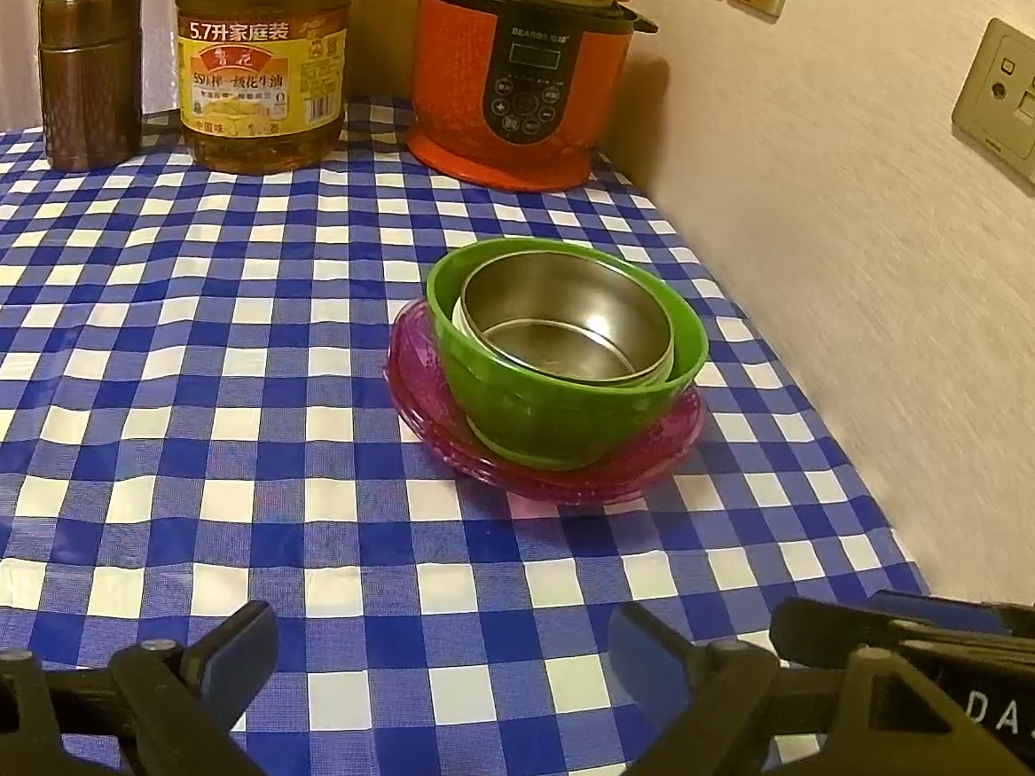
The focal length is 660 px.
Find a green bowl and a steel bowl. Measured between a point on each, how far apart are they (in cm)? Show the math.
Green bowl: pixel (537, 420), depth ≈ 30.2 cm
Steel bowl: pixel (567, 316), depth ≈ 37.6 cm
Difference in the image plane ≈ 7.1 cm
Depth difference = 37.6 - 30.2 = 7.4 cm
Straight-line distance = √(difference in the image plane² + depth difference²) = √(7.1² + 7.4²) = 10.3 cm
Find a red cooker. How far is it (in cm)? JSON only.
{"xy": [528, 27], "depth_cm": 48.0}
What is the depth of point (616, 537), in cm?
34.9
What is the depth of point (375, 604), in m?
0.302
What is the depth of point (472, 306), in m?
0.345
